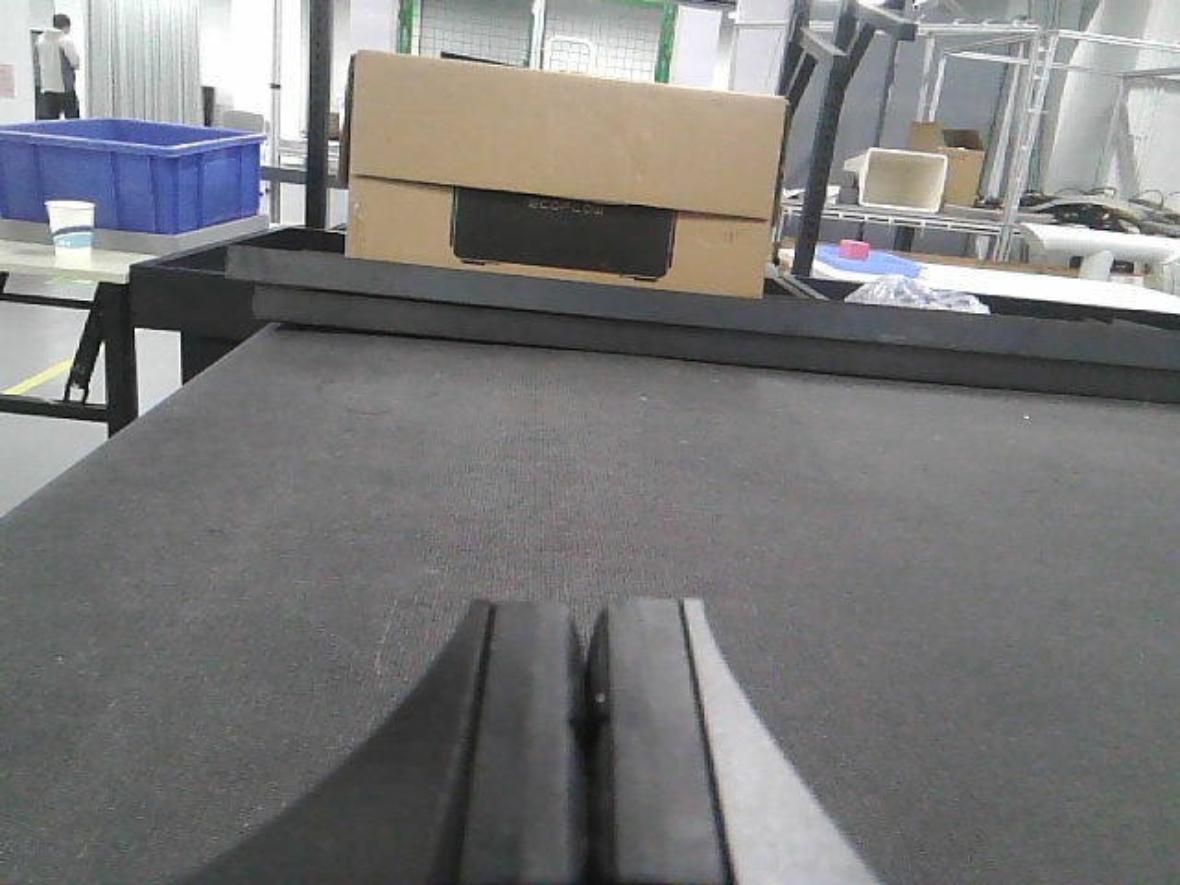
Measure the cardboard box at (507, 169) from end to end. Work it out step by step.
Real size ≈ 45.9 cm
Opposite edges: (346, 153), (772, 197)
Size in the image = √((772 − 346)² + (197 − 153)²) = 428 px
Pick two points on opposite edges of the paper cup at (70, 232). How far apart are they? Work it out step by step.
Real size ≈ 8.8 cm
Opposite edges: (70, 201), (70, 259)
Size in the image = 259 − 201 = 58 px
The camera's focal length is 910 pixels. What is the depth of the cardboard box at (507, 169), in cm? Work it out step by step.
Distance from the camera = focal length × real size ÷ size in the image = 910 × 45.9 ÷ 428 = 97.6 cm
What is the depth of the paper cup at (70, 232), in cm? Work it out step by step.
Distance from the camera = focal length × real size ÷ size in the image = 910 × 8.8 ÷ 58 = 138.1 cm
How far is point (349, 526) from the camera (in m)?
0.54
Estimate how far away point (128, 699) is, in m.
0.37
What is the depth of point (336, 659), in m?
0.41
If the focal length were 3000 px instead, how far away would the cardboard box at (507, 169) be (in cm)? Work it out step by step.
Distance from the camera = focal length × real size ÷ size in the image = 3000 × 45.9 ÷ 428 = 321.7 cm
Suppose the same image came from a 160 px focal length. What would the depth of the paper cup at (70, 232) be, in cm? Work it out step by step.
Distance from the camera = focal length × real size ÷ size in the image = 160 × 8.8 ÷ 58 = 24.3 cm
